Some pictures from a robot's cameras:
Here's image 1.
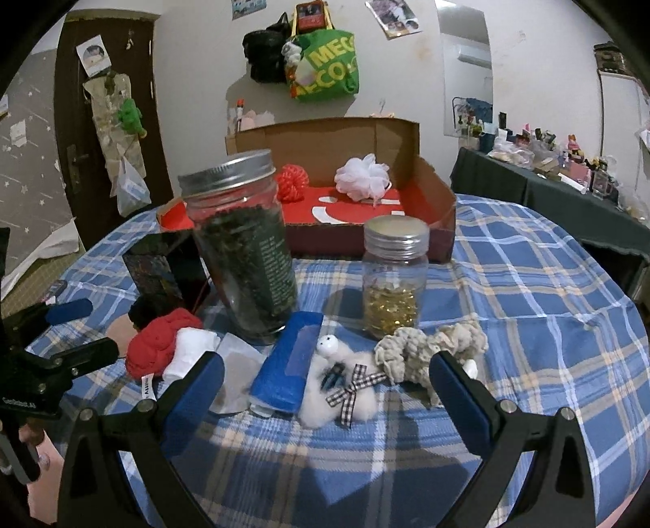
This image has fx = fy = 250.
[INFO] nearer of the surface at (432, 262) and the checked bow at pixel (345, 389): the checked bow at pixel (345, 389)
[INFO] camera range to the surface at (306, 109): 1079 millimeters
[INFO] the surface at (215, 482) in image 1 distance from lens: 93 millimeters
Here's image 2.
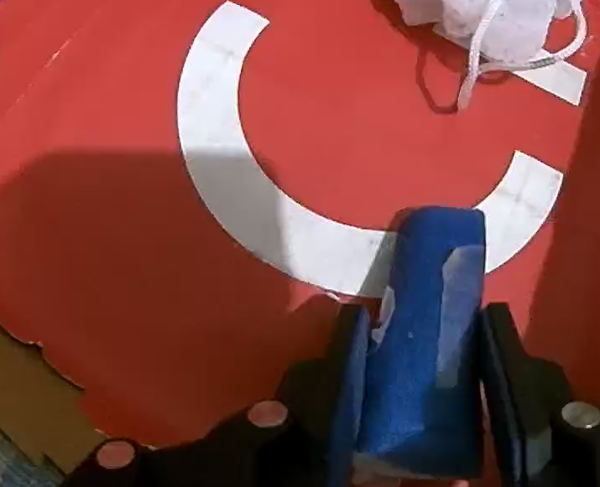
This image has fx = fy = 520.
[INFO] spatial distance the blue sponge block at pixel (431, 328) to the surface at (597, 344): 54 millimeters
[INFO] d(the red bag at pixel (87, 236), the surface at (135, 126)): 38 millimeters
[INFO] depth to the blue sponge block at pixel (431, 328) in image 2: 113 millimeters
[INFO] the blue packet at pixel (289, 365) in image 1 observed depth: 133 millimeters
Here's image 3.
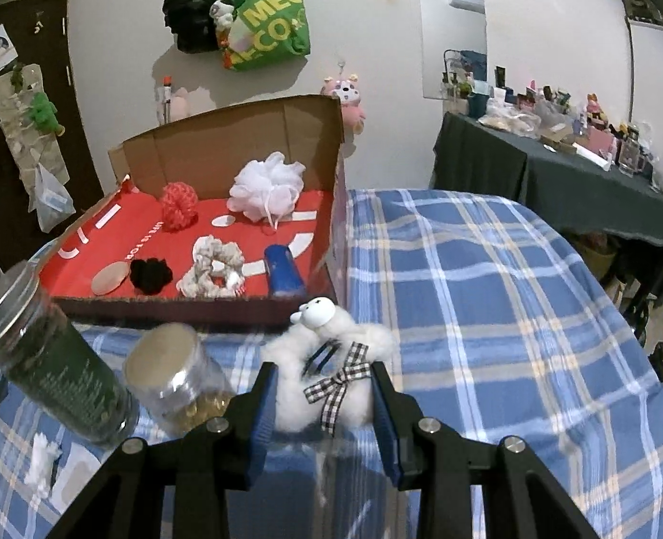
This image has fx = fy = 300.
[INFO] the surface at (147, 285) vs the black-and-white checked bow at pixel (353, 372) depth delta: 131 millimeters
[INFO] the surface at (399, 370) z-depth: 180 millimeters
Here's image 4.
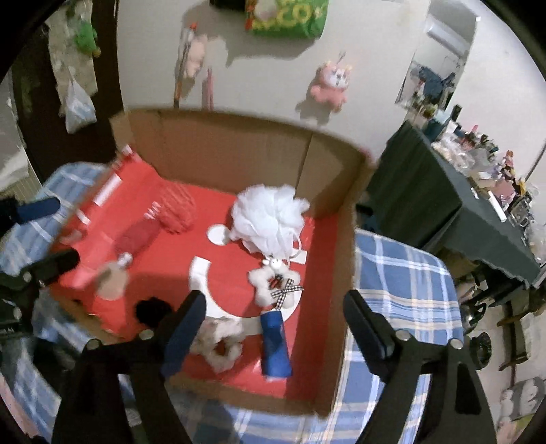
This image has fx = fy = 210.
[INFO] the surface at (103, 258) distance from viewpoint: 222 millimeters
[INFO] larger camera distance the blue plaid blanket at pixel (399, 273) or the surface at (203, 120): the blue plaid blanket at pixel (399, 273)
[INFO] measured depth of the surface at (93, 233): 219 millimeters
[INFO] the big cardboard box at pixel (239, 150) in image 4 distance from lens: 257 millimeters
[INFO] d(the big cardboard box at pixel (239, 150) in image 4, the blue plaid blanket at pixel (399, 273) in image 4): 299 millimeters
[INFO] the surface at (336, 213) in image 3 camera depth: 207 millimeters
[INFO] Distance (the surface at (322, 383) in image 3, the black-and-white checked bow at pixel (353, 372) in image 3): 13 millimeters
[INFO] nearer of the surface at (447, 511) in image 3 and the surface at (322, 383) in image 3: the surface at (447, 511) in image 3
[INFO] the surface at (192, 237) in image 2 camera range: 147 millimeters
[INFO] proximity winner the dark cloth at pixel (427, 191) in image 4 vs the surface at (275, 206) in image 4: the surface at (275, 206) in image 4
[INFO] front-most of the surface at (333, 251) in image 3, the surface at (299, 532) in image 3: the surface at (299, 532) in image 3
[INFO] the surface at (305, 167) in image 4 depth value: 254 millimeters
